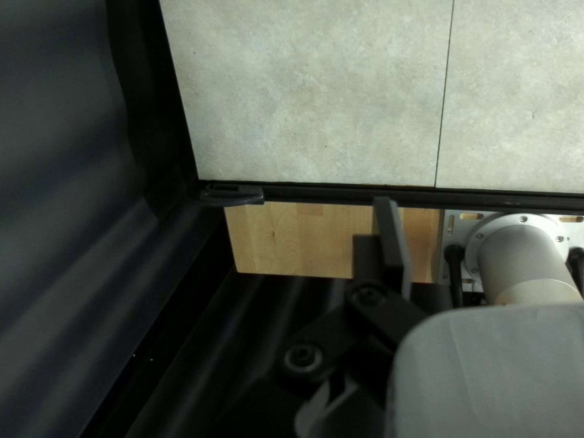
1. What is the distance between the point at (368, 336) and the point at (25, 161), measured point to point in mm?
about 522 mm
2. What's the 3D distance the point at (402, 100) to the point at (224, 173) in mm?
about 240 mm
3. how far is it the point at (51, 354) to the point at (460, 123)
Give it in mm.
about 602 mm
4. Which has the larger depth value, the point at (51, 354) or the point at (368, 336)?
the point at (51, 354)
